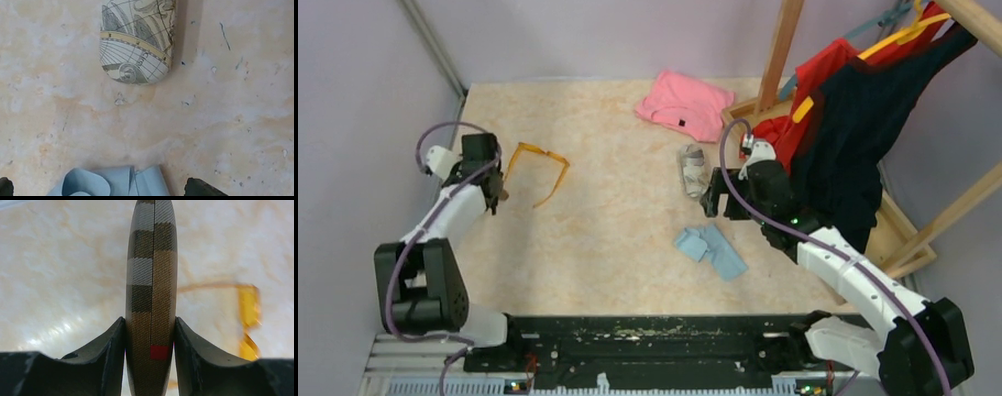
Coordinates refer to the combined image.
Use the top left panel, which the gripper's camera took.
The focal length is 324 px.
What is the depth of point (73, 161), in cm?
30.1
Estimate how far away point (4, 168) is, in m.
0.327
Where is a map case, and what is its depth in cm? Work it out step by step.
Position in the image: (142, 13)
Edges: (101, 7), (177, 14)
Apparent size = sqrt((177 - 101)**2 + (14 - 7)**2) = 76 px
Physical size ~ 6.1 cm
Depth = focal length * physical size / apparent size = 324 * 6.1 / 76 = 26.0 cm
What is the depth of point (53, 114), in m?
0.311
